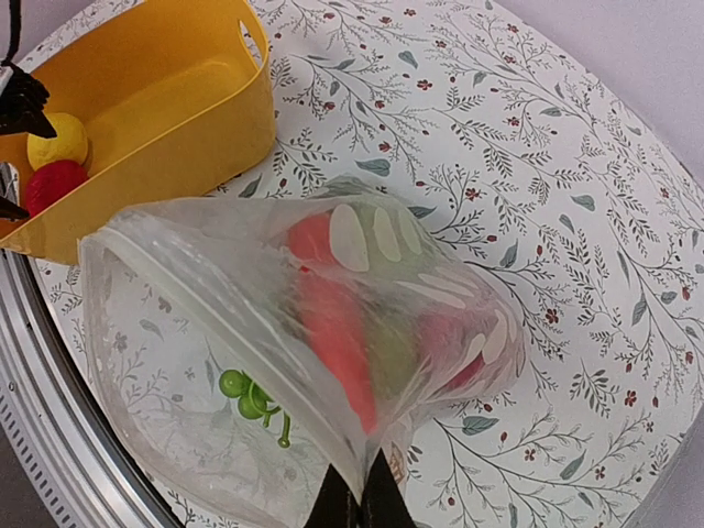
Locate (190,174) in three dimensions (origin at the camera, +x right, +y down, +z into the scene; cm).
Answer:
(-13.7, -7.3, 28.9)

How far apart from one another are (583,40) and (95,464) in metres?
0.765

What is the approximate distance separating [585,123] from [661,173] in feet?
0.412

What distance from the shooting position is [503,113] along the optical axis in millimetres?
373

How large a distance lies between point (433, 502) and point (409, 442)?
0.194 ft

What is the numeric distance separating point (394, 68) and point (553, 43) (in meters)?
0.253

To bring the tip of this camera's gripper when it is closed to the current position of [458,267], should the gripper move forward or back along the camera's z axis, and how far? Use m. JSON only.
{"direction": "forward", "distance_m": 0.222}

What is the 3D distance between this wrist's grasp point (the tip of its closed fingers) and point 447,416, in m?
0.221

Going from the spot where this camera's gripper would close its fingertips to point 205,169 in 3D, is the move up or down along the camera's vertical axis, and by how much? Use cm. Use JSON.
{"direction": "up", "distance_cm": 13.0}

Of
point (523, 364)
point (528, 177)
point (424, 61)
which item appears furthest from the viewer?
point (424, 61)

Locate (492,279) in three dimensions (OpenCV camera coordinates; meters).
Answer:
(0.124, 0.016, 0.319)

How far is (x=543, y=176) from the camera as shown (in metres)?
0.350

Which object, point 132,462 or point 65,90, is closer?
point 132,462

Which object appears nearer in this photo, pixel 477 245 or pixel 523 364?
pixel 523 364

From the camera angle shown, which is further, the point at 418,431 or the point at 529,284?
the point at 529,284

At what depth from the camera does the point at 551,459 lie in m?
0.271

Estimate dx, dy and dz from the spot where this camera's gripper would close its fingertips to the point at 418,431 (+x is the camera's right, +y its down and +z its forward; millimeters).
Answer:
(52, 87, 190)

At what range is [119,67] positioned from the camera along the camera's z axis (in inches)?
13.05

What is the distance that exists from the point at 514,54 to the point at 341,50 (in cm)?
22.2

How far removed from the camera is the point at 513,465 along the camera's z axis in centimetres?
27.2

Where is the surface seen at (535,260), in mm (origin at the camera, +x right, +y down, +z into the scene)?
(170, -1, 324)

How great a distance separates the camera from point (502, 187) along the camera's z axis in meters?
0.345

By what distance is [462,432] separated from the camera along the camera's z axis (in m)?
0.282

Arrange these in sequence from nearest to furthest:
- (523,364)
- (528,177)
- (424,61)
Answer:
1. (523,364)
2. (528,177)
3. (424,61)

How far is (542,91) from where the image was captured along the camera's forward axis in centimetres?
38.5

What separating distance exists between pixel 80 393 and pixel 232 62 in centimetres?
39.6

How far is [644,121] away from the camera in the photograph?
0.381 m
